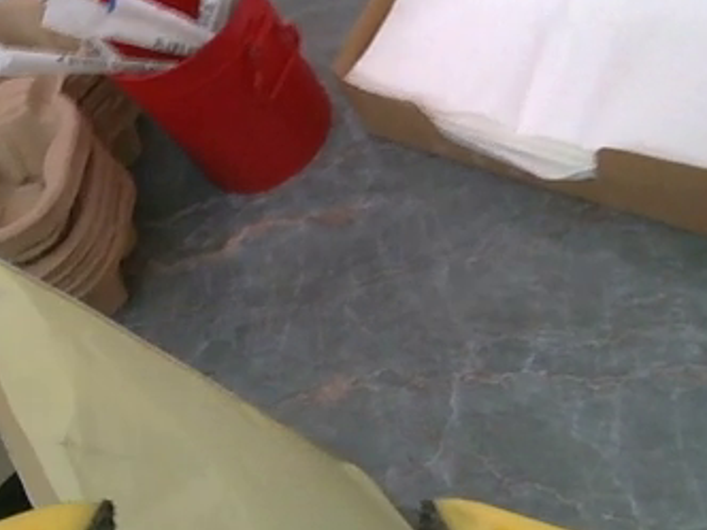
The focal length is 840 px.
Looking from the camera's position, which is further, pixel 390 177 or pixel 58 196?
pixel 390 177

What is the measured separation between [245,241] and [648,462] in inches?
9.33

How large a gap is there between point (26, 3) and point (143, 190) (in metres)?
0.141

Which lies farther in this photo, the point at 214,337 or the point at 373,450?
the point at 214,337

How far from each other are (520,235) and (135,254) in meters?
0.231

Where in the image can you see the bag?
(214,509)

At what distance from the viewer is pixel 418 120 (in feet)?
1.379

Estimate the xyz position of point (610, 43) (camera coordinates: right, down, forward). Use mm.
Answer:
(119, -104, 397)

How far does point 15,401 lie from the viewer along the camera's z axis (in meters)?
0.148

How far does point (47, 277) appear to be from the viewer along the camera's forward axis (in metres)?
0.408

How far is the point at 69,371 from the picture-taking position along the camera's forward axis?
167 millimetres

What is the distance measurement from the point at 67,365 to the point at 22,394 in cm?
1.7

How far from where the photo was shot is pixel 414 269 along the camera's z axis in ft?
1.413

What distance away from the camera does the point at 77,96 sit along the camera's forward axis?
455 millimetres

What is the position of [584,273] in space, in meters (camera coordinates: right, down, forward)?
(0.106, 0.003, 0.399)

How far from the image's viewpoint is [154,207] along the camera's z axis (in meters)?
0.514

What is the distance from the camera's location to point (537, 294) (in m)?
0.402
